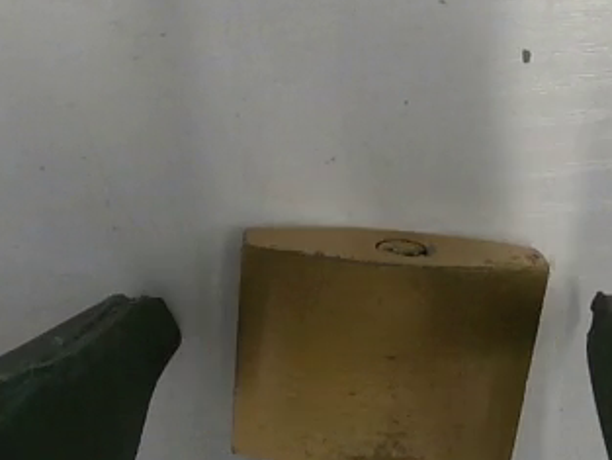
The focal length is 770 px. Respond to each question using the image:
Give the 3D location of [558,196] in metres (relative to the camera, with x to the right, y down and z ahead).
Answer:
(0.049, -0.007, 0.146)

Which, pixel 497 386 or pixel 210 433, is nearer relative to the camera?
pixel 497 386

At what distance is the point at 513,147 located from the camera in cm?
14.3

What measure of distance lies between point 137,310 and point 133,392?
1.5 centimetres

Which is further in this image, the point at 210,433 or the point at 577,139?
the point at 210,433

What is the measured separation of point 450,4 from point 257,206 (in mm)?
51

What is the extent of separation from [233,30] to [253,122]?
0.017m

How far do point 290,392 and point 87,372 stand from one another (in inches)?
1.46

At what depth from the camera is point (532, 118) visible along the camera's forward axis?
0.461 feet

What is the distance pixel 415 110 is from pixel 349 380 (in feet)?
0.165

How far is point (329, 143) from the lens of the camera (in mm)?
142

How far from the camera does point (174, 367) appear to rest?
6.33 inches

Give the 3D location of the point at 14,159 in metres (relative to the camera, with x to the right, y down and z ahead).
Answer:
(-0.053, -0.013, 0.144)

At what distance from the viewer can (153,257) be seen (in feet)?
0.496

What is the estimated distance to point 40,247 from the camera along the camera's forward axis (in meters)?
0.151

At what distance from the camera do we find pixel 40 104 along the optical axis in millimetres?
140

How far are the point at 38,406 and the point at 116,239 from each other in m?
0.053

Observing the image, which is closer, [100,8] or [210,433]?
[100,8]

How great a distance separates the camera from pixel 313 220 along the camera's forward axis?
14.8cm

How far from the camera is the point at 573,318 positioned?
15.7cm

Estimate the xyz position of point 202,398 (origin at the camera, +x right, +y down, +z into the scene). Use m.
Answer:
(-0.022, 0.035, 0.164)
